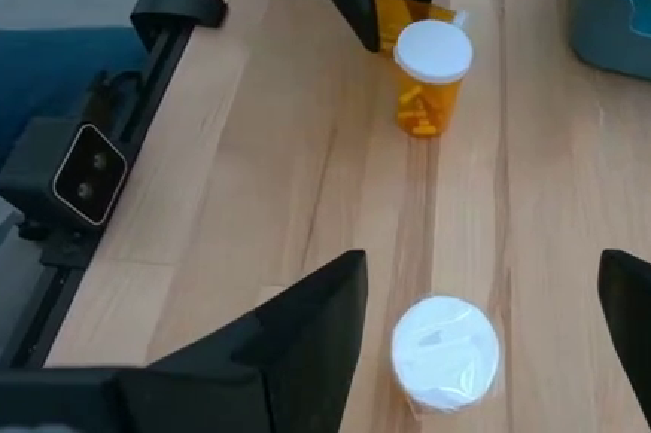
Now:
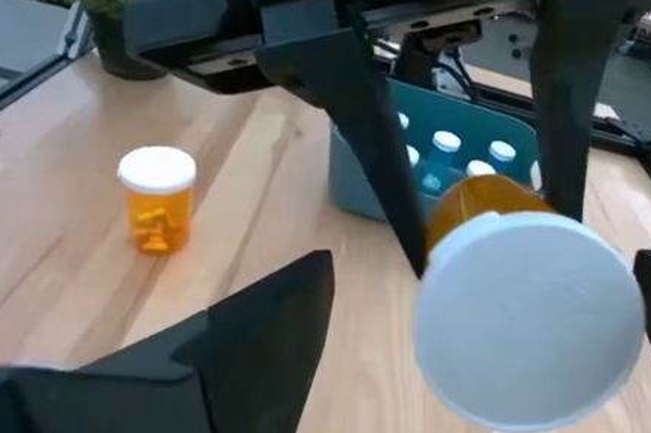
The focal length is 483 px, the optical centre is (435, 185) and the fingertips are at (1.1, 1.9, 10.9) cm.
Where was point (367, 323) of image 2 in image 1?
[649, 199]
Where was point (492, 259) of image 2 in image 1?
out of view
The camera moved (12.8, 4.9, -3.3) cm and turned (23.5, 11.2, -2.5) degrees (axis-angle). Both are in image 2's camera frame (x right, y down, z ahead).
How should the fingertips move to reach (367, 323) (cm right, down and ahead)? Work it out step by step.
Same point in image 1: (649, 199)
Lens distortion: small
With the camera's turn undone = (649, 199) rotated by (-23.5, -11.2, 2.5) degrees = (553, 412)
Parallax in x = 553 - 367 = 186 px
Pixels from centre = 553 - 435 = 118 px
Depth = (focal length * move right - pixels from centre * move ahead) / parallax = (483 * 12.8 - 118 * (-3.3)) / 186 = (6182.4 - (-389.4)) / 186 = 6571.8 / 186 = 35.3 cm
Right of the camera = (x - centre x) * depth / focal length = (367 - 435) * 35.3 / 483 = -5.0 cm
Down from the camera = (y - centre y) * depth / focal length = (323 - 185) * 35.3 / 483 = 10.1 cm
Offset = (right, down, depth) - fingertips = (-5.0, 10.1, 35.3) - (1.1, 1.9, 10.9) = (-6.1, 8.2, 24.4) cm
Between the fingers? no
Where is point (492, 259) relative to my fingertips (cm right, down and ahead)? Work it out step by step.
Same point in image 1: out of view, so can't triangulate
Estimated depth: about 8.9 cm
Right of the camera = (x - centre x) * depth / focal length = (492 - 435) * 8.9 / 483 = 1.1 cm
Down from the camera = (y - centre y) * depth / focal length = (259 - 185) * 8.9 / 483 = 1.4 cm
Offset = (right, down, depth) - fingertips = (1.1, 1.4, 8.9) - (1.1, 1.9, 10.9) = (0.0, -0.5, -2.0) cm
Between the fingers? maybe
